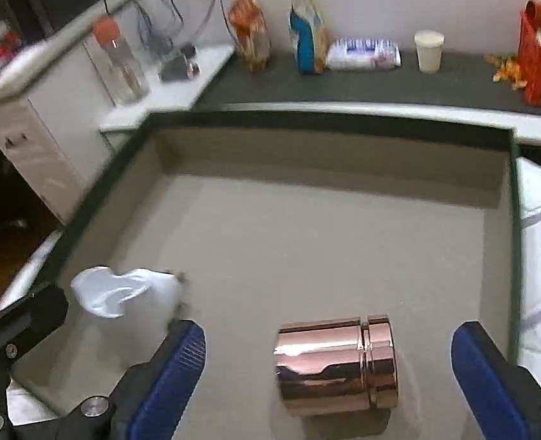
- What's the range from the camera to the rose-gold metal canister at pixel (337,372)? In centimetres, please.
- 15.6 cm
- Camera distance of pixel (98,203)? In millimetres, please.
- 279 mm
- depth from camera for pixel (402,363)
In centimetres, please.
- 19.1 cm
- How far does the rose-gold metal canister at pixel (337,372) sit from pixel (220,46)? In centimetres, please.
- 118.7 cm
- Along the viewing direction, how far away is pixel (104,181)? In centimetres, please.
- 28.2 cm
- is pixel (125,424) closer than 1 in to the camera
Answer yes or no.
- no
